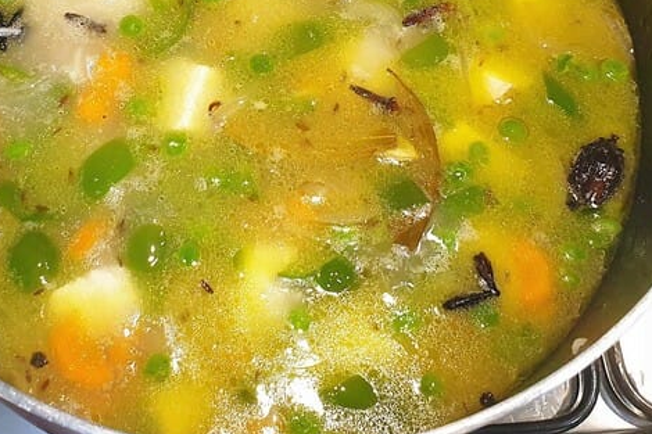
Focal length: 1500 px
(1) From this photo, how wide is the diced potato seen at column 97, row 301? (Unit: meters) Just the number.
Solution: 0.025
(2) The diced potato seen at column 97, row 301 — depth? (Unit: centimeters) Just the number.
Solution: 40.8
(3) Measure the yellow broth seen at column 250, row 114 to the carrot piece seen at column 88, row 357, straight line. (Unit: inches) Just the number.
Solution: 3.3
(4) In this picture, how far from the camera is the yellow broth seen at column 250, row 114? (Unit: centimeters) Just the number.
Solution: 43.4
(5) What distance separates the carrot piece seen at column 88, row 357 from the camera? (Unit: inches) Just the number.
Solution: 15.8
